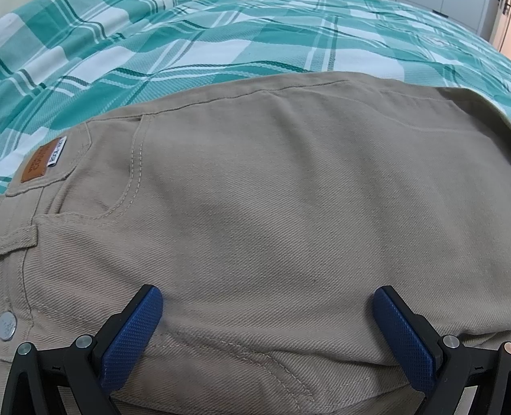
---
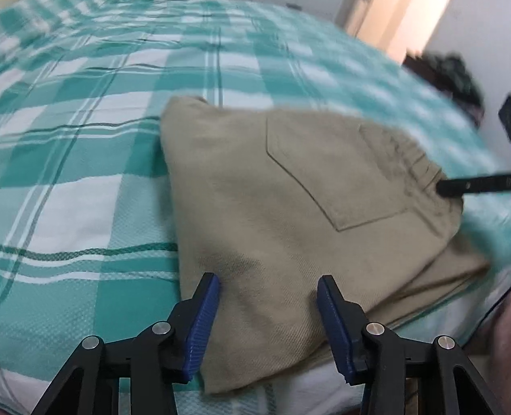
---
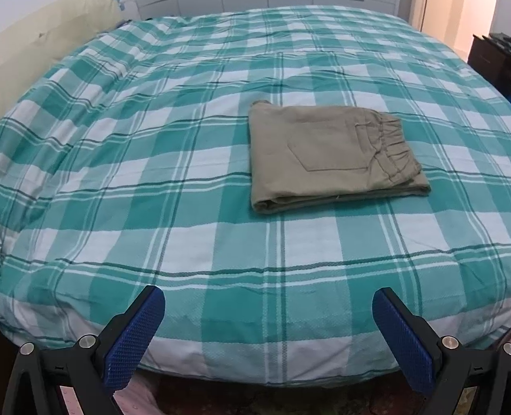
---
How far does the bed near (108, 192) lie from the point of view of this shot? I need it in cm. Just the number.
43.7
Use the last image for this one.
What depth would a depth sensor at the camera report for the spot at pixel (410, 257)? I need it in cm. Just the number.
28.1
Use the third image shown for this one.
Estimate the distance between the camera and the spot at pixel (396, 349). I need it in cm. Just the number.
7.9
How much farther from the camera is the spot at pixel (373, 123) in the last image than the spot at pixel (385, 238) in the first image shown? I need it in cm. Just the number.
30.3
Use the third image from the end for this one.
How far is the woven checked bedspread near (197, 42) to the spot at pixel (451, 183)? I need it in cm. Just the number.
31.2
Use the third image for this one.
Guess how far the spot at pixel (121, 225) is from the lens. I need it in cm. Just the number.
38.6
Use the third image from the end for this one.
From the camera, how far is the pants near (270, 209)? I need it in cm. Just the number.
12.1
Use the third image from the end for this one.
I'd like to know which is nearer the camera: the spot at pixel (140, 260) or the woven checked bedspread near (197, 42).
spot at pixel (140, 260)
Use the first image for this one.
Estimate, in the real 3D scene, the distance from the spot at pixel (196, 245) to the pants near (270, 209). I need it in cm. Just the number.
3.9
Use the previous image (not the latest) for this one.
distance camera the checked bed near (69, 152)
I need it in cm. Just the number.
20.6
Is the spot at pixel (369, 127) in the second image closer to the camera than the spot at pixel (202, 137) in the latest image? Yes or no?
yes
